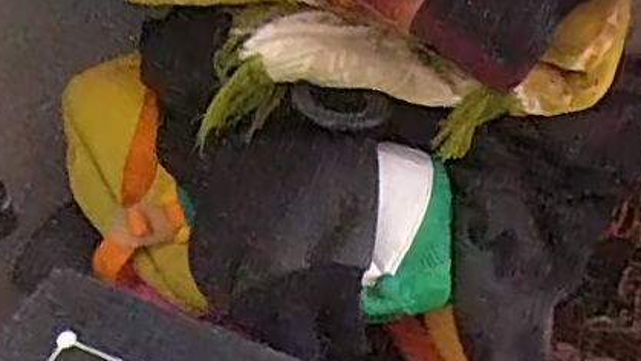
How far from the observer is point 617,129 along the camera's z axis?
591 mm

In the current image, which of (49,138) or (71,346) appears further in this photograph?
(49,138)

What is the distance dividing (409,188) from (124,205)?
0.753 feet

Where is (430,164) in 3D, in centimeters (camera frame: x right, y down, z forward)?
(7.4, -1.1, 59.5)

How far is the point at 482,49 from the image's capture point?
1.887ft

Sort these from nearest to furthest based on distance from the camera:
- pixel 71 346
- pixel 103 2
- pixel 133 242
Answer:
pixel 71 346, pixel 133 242, pixel 103 2

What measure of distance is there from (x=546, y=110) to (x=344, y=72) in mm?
137

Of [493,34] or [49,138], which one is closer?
[493,34]

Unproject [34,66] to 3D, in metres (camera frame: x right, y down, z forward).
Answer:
(-0.245, -0.097, 0.771)

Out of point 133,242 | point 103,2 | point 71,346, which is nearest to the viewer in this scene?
point 71,346

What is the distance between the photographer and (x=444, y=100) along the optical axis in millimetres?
584

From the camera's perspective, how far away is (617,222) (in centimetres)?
60.8

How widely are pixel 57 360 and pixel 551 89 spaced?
1.152 ft

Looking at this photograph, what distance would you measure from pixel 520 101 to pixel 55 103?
0.415m

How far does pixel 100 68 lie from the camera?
777 millimetres

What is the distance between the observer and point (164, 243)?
668 millimetres

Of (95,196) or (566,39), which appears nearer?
(566,39)

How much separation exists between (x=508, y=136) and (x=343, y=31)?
0.131 metres

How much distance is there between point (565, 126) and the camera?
1.933ft

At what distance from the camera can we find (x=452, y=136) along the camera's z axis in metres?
0.592

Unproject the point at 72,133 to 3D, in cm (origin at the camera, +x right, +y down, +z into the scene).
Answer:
(-20.7, -3.9, 75.4)

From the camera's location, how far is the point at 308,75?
56.6 centimetres

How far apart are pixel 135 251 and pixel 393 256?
20.9cm
